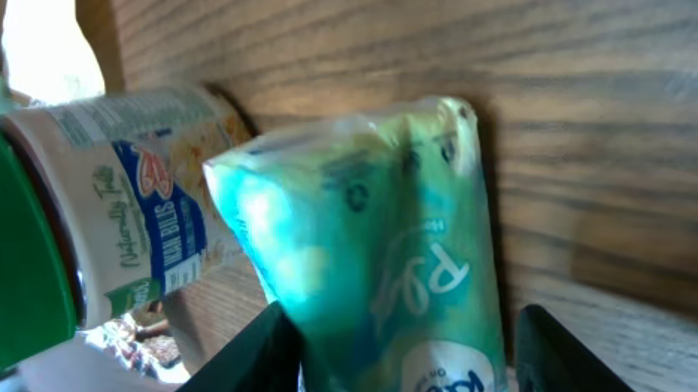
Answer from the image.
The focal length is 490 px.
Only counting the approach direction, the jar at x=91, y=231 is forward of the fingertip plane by 3 cm.
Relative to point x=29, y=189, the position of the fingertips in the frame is lower.
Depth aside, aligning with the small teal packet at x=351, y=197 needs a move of 1 cm left and 3 cm up.
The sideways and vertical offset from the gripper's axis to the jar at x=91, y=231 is 8 cm left and 0 cm up.
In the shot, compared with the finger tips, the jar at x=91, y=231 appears higher.
